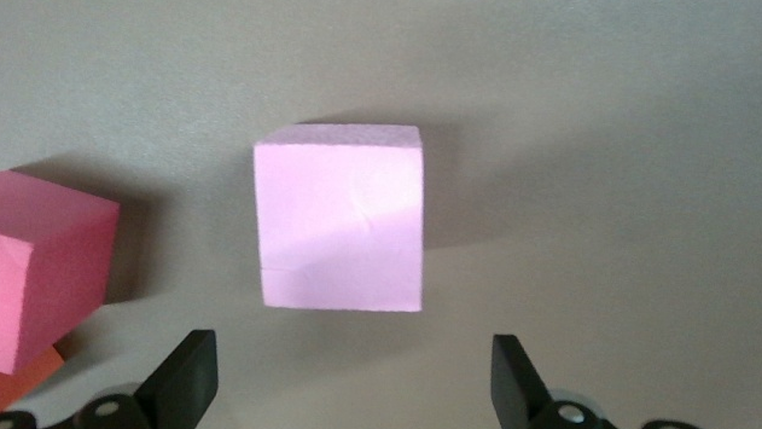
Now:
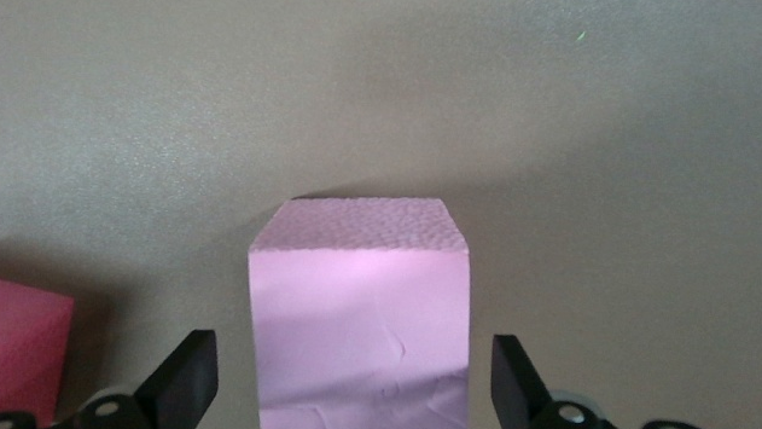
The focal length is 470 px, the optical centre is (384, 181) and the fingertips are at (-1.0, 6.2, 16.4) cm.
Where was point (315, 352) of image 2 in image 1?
[304, 225]
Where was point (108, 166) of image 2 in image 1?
[146, 94]
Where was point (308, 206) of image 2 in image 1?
[306, 127]
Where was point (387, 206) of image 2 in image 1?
[370, 128]
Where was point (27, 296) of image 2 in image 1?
[82, 199]
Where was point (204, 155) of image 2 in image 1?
[224, 86]
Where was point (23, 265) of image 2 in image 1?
[79, 175]
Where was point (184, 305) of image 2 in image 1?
[207, 210]
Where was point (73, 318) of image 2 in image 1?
[119, 216]
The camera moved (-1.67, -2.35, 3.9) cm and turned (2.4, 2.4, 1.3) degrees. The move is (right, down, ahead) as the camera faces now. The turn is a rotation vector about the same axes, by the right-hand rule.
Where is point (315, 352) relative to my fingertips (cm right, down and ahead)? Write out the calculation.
Same point in image 1: (304, 225)
Lens distortion: small
With the camera's turn undone = (304, 225) rotated by (-2.4, -2.4, -1.3) degrees = (284, 247)
Disparity in y = 247 - 352 = -105 px
Pixels from centre = 247 - 181 = 66 px
Depth = (focal length * move down - pixels from centre * move ahead) / disparity = (470 * (-2.35) - 66 * 3.9) / (-105) = (-1104.5 - 257.4) / (-105) = -1361.9 / (-105) = 13.0 cm
Right of the camera = (x - centre x) * depth / focal length = (315 - 384) * 13.0 / 470 = -1.9 cm
Down from the camera = (y - centre y) * depth / focal length = (352 - 181) * 13.0 / 470 = 4.7 cm
From the fingertips = (right, down, depth) - fingertips = (-1.9, 4.7, 13.0) - (-1.0, 6.2, 16.4) = (-0.9, -1.5, -3.4) cm
Between the fingers? maybe
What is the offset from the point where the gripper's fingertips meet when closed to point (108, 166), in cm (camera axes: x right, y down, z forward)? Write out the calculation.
Same point in image 1: (146, 94)
Lens distortion: small
With the camera's turn undone = (146, 94) rotated by (-2.4, -2.4, -1.3) degrees = (121, 118)
Disparity in y = 118 - 166 = -48 px
Pixels from centre = 118 - 181 = -63 px
Depth = (focal length * move down - pixels from centre * move ahead) / disparity = (470 * (-2.35) - (-63) * 3.9) / (-48) = (-1104.5 - (-245.7)) / (-48) = -858.8 / (-48) = 17.9 cm
Right of the camera ~ -10.7 cm
Down from the camera ~ -0.6 cm
From the fingertips = (right, down, depth) - fingertips = (-10.7, -0.6, 17.9) - (-1.0, 6.2, 16.4) = (-9.7, -6.8, 1.5) cm
Between the fingers? no
